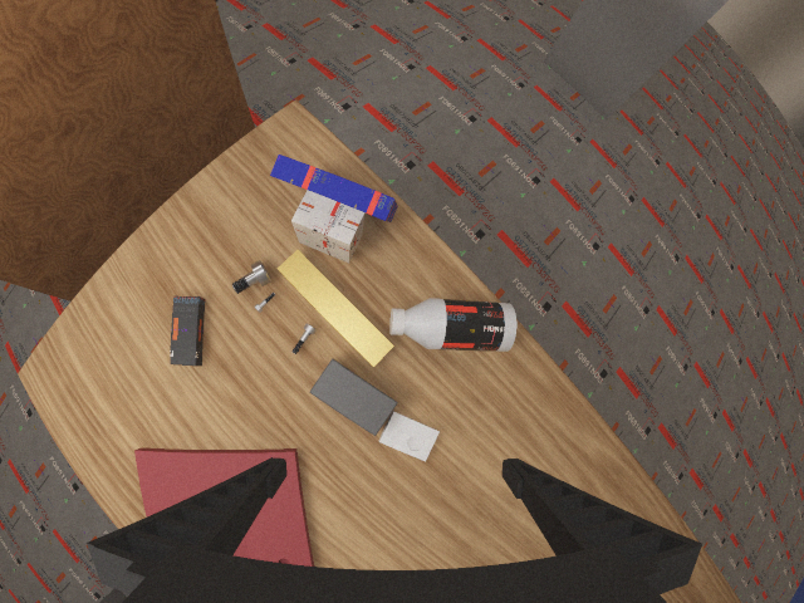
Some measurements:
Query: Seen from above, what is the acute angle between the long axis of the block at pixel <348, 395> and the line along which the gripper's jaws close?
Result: 34°
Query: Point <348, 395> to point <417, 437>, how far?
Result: 105 mm
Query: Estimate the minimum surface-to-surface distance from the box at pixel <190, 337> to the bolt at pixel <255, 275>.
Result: 43 mm
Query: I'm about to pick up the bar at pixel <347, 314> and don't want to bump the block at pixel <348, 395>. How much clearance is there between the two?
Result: 18 mm
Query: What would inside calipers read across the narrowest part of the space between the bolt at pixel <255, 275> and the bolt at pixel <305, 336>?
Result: 65 mm
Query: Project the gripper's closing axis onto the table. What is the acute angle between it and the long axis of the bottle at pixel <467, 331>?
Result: 2°
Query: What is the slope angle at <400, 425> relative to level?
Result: 0°
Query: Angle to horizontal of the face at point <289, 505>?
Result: 0°
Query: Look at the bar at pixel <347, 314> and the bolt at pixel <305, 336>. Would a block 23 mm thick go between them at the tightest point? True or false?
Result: false
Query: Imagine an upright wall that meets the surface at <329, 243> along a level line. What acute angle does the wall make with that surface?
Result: 1°
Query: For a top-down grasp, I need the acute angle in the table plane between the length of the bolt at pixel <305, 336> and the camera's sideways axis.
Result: 57°
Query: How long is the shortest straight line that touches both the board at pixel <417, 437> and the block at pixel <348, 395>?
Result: 7 mm
